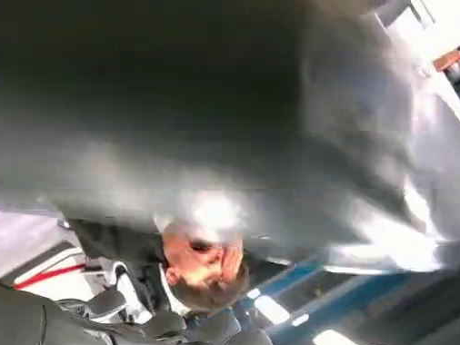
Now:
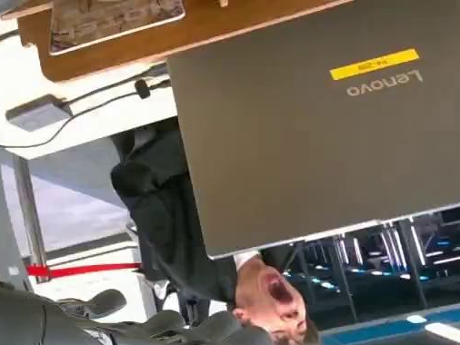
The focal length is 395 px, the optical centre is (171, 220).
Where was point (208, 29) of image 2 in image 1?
out of view
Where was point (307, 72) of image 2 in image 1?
out of view
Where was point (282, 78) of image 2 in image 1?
out of view
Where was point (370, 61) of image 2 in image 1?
out of view
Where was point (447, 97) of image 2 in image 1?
out of view
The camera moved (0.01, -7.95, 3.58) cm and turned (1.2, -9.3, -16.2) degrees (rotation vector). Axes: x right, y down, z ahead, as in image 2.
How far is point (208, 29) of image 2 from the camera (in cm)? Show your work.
Same point in image 1: out of view, so can't triangulate
Depth by eye ≈ 18.6 cm
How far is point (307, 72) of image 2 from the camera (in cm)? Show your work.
Same point in image 1: out of view, so can't triangulate
Depth by eye ≈ 34.8 cm
